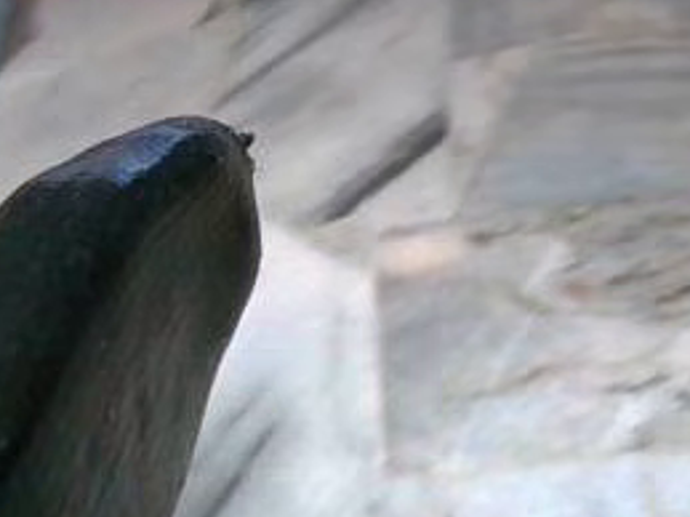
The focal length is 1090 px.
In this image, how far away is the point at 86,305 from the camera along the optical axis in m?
0.074

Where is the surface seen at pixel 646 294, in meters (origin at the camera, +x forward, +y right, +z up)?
(1.038, 0.290, -0.036)

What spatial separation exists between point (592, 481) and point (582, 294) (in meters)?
0.201

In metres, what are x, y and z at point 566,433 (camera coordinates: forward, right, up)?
(0.965, 0.194, -0.153)

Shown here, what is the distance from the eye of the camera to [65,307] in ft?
0.237

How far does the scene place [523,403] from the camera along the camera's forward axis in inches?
39.30

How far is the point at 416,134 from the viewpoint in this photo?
1.290 metres

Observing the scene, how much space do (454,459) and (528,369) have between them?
0.110 meters

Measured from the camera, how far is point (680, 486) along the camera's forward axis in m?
0.903

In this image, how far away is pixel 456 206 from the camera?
1192mm

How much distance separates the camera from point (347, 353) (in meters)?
1.094

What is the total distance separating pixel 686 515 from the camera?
0.887 m

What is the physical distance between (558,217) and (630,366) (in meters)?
0.207

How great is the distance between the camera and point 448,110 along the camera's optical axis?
1301mm

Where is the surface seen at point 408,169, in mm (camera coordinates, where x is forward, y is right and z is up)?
(1253, 73, 102)
